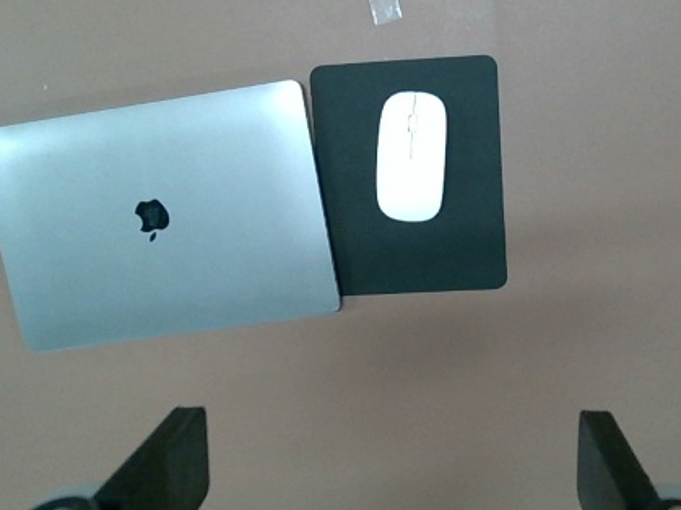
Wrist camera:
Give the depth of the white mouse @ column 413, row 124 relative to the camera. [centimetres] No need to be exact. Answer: 54 centimetres
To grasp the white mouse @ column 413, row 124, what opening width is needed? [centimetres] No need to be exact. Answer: 6 centimetres
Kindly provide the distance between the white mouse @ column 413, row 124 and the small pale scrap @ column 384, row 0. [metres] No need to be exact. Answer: 0.11 metres
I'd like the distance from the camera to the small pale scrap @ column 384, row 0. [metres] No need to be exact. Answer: 0.54 metres
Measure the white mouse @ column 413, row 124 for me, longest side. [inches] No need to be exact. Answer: 4 inches
